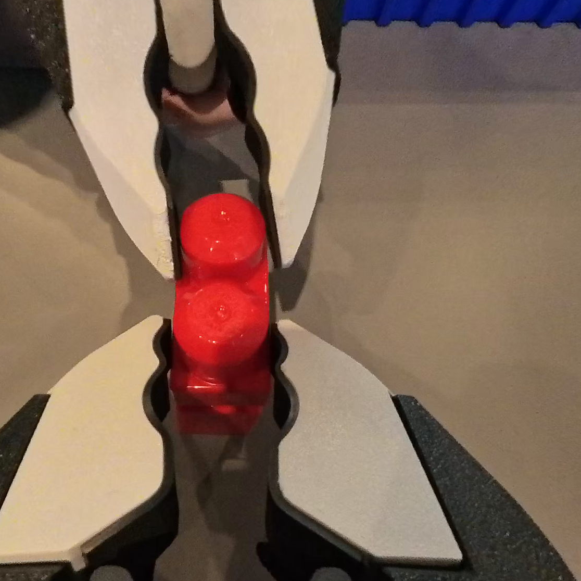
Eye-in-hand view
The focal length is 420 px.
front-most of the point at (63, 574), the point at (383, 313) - The point at (63, 574)
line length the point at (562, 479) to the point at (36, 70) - 369 millimetres
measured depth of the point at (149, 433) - 76 millimetres
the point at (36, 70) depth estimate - 271 millimetres
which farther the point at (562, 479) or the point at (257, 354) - The point at (562, 479)
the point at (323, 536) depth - 61 millimetres
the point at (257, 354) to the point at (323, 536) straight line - 70 millimetres
